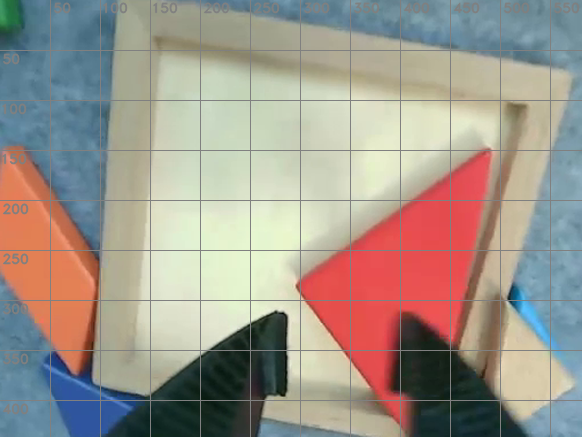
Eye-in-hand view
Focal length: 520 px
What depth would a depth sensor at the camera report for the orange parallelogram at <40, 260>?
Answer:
Roughly 0.163 m.
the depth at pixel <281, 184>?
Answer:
Roughly 0.156 m.
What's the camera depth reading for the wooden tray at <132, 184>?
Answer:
Roughly 0.155 m.
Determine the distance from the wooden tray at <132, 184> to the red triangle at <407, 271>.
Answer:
Roughly 0.084 m.
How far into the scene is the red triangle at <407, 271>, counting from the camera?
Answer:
Roughly 0.150 m.
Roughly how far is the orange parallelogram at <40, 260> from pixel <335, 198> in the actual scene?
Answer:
Roughly 0.091 m.
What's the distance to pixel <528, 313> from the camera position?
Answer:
Roughly 0.149 m.
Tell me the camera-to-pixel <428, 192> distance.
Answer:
Roughly 0.145 m.
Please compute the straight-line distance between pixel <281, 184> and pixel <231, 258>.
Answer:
Roughly 0.028 m.
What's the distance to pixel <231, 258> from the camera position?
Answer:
Roughly 0.163 m.
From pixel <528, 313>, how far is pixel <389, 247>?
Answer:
Roughly 0.046 m.
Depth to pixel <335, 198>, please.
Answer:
Roughly 0.154 m.
